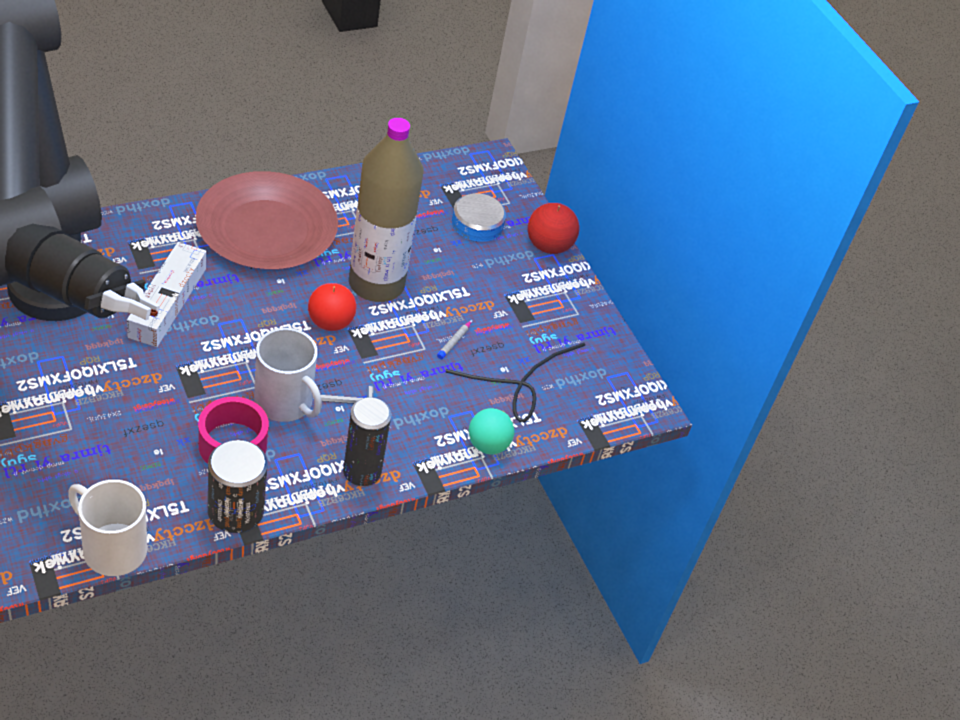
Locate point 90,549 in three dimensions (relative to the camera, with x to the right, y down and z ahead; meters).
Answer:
(-0.480, 0.234, 1.750)

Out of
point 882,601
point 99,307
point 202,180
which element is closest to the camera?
point 99,307

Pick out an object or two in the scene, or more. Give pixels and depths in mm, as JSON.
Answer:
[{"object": "plate", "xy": [266, 220], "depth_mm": 2236}, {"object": "hex key", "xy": [347, 399], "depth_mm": 2017}]

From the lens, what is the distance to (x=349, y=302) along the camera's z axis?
6.808 feet

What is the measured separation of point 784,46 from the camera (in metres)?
1.889

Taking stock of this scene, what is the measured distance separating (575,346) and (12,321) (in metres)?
0.824

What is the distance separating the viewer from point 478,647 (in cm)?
267.1

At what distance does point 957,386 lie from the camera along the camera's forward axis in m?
3.325

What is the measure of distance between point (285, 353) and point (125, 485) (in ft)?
1.079

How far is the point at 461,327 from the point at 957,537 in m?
1.434

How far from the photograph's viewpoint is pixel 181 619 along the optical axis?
261.4 centimetres

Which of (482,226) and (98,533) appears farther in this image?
(482,226)

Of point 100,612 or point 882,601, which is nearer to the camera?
point 100,612

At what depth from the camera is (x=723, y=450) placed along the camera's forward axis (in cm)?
225.3

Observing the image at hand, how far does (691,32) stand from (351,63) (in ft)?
6.042

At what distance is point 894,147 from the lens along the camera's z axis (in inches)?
69.15

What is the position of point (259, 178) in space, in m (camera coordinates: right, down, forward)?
(-0.354, -0.291, 2.276)

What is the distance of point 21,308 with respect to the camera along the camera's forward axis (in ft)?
6.660
